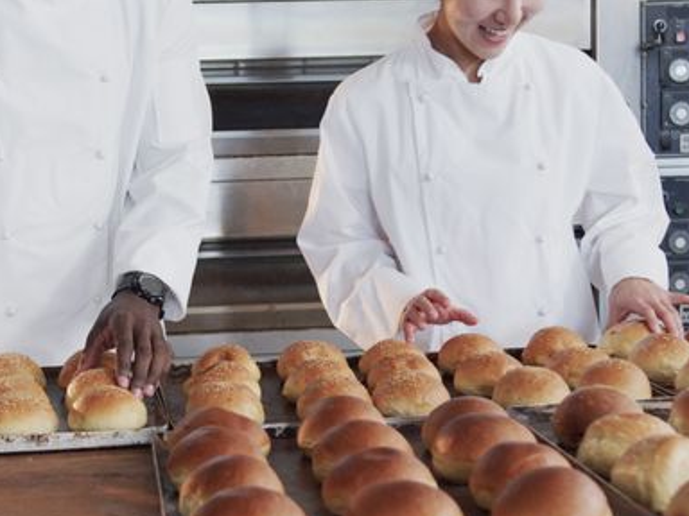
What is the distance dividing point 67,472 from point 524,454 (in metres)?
0.63

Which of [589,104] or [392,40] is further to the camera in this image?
[392,40]

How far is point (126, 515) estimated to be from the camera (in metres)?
1.63

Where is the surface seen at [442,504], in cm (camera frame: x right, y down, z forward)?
(10, 26, 145)

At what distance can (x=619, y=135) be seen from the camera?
2.98 m

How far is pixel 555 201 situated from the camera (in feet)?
9.52

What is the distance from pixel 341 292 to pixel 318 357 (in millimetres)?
600

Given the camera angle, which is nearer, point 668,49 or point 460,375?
point 460,375

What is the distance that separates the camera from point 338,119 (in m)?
2.95

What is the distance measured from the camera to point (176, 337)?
3.75 metres

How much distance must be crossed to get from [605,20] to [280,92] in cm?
96

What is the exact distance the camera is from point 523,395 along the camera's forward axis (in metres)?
2.04

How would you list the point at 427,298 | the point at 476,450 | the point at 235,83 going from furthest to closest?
1. the point at 235,83
2. the point at 427,298
3. the point at 476,450

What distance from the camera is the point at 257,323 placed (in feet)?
12.4

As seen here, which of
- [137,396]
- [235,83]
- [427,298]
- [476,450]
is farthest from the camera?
[235,83]

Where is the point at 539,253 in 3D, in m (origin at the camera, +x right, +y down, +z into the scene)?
(0.41, -0.01, 2.88)

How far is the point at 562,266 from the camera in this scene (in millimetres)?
2914

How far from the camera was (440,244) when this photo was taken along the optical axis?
9.51 feet

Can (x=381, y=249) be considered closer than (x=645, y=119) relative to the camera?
Yes

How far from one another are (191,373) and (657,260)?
106cm

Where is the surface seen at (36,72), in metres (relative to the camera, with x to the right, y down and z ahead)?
(-0.59, -0.36, 2.58)

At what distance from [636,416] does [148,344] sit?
2.65 feet

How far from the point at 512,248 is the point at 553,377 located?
82 cm
